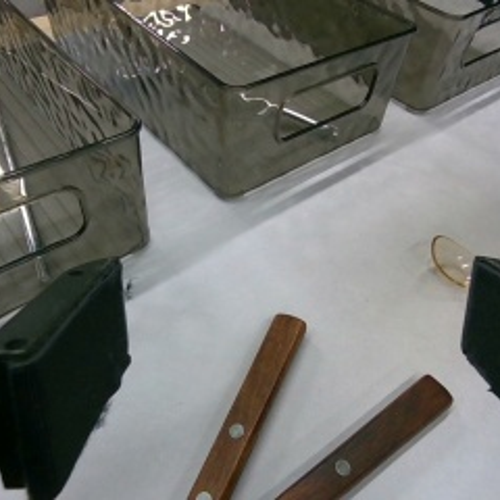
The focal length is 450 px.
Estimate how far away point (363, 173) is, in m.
0.306
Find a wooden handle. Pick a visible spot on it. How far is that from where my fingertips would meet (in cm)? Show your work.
Where the fingertips would meet: at (298, 280), depth ≈ 11.4 cm
Wooden handle: at (240, 430), depth ≈ 17.9 cm
Ahead = object depth − fingertip depth = 17.9 − 11.4 = 6.5 cm
Right of the fingertips ≈ -1.7 cm
Down from the fingertips ≈ 6.4 cm
Distance = √(ahead² + right² + down²) = √(6.5² + (-1.7)² + 6.4²) = 9.3 cm
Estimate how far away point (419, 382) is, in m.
0.199
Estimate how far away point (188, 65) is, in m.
0.237
